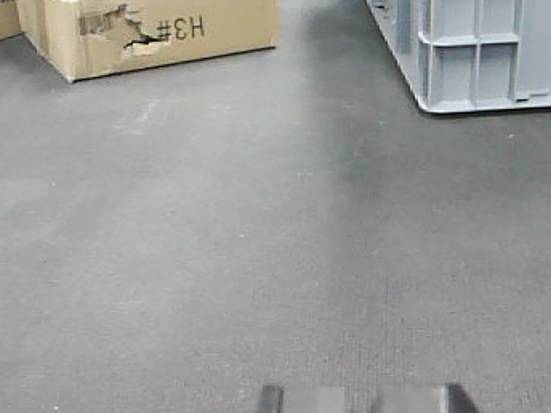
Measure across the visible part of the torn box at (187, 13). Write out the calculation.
True size ≈ 32.4 cm
Opposite edges: (22, 23), (276, 8)
Size in the image = √((276 − 22)² + (23 − 8)²) = 254 px
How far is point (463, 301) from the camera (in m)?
0.493
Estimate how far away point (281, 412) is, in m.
0.105
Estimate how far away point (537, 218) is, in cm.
58.7
